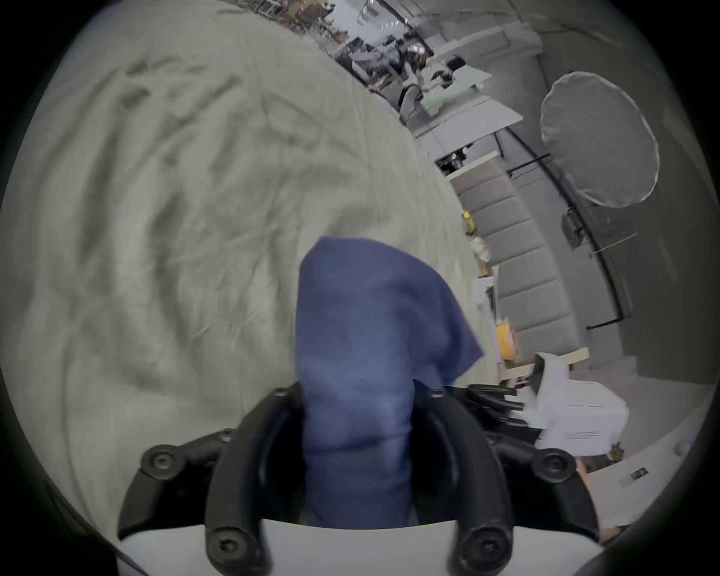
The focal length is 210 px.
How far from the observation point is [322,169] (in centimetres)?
15.1

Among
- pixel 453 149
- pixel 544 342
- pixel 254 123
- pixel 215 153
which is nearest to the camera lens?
pixel 215 153

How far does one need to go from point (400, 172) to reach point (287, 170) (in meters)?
0.260

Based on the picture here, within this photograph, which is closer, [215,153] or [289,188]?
[215,153]

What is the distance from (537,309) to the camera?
2.250 ft

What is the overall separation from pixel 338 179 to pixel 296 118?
7.4 cm

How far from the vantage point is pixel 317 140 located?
160 millimetres

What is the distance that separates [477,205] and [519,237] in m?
0.293

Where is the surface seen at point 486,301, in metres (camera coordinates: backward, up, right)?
(-0.643, -0.043, 0.428)

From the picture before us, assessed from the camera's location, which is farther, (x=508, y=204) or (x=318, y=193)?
(x=508, y=204)

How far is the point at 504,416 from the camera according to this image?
15.7 cm

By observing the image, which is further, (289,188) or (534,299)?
(534,299)

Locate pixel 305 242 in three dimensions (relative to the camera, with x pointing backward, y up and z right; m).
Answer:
(-0.120, 0.027, -0.032)

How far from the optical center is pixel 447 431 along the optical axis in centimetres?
6.0

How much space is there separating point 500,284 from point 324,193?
0.946 m

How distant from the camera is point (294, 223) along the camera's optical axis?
11.6 cm

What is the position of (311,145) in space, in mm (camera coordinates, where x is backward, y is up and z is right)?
(-151, 121, -41)

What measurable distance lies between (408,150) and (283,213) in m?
0.505

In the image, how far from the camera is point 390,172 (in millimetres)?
285

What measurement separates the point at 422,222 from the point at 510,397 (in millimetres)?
275

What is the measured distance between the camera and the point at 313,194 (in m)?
0.134

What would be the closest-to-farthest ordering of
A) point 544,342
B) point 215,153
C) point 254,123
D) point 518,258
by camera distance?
point 215,153 → point 254,123 → point 544,342 → point 518,258

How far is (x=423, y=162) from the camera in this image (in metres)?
0.584
